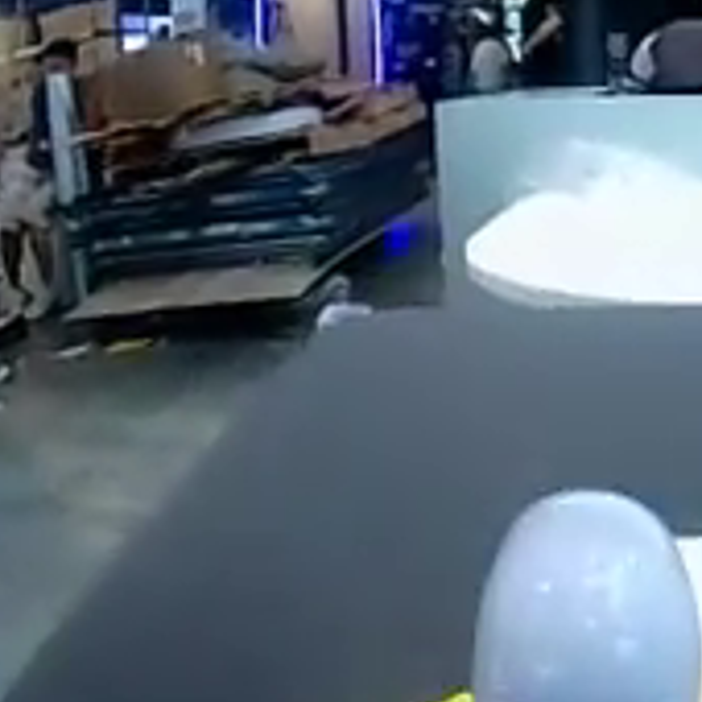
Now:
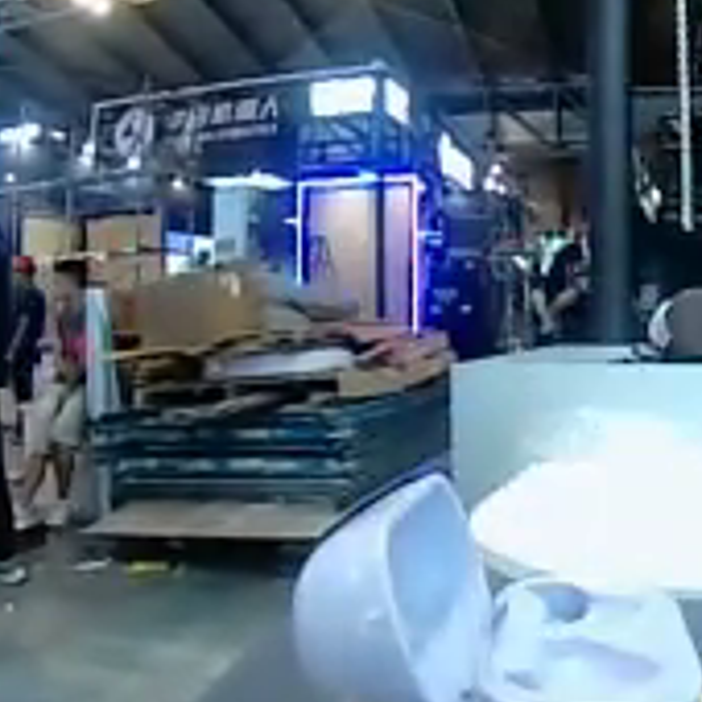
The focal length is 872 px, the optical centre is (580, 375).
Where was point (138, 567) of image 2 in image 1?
[120, 347]
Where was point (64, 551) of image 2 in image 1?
[46, 342]
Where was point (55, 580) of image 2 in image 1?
[40, 371]
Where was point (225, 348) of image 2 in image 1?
[192, 117]
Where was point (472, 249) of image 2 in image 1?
[435, 5]
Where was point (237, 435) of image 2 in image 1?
[210, 202]
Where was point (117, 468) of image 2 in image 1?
[92, 250]
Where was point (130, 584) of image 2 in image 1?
[114, 364]
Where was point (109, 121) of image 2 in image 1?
out of view
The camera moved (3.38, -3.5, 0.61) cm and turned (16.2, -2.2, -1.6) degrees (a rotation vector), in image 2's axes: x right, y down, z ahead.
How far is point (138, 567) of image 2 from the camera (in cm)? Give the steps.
Match in image 1: (120, 347)
Lens distortion: too large to triangulate
Estimated depth: about 275.1 cm
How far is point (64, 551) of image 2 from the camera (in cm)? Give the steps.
Match in image 1: (46, 342)
Lens distortion: too large to triangulate
Estimated depth: about 285.5 cm
